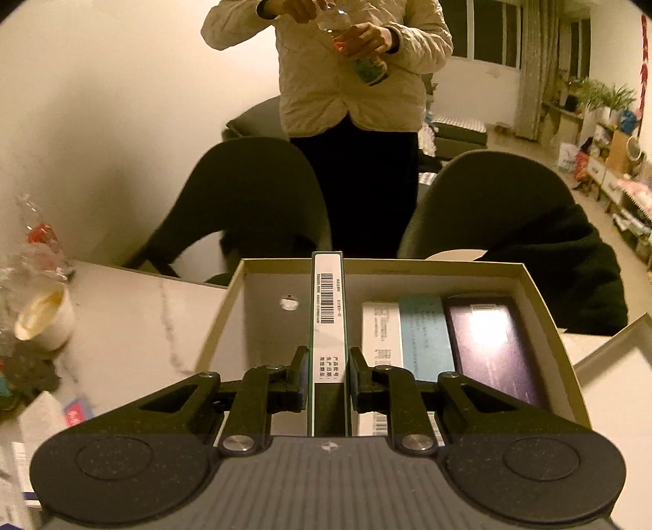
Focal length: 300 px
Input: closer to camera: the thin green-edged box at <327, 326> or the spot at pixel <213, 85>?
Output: thin green-edged box at <327, 326>
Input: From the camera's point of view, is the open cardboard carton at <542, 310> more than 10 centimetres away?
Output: yes
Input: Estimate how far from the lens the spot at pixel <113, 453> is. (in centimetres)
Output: 4.2
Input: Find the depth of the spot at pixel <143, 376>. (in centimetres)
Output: 27.6
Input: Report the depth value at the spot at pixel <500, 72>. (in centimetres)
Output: 293.5
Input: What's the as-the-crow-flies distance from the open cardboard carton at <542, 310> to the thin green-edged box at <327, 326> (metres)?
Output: 0.167
